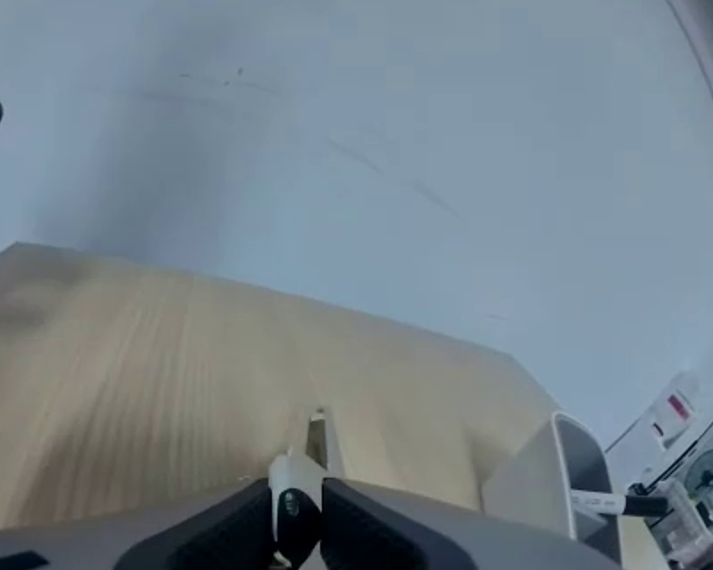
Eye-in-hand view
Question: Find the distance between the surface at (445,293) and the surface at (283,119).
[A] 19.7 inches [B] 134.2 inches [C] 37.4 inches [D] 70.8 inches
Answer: A

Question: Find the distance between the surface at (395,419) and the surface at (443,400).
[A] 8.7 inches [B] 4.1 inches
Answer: B

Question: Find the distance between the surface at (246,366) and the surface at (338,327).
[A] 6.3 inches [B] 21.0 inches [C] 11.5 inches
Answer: A

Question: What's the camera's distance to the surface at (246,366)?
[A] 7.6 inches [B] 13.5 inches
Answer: A

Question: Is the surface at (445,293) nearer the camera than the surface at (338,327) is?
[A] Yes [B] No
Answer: B

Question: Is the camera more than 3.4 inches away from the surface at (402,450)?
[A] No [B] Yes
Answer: B

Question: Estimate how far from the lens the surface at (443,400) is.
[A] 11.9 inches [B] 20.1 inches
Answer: A

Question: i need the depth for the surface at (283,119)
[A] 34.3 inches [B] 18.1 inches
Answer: B

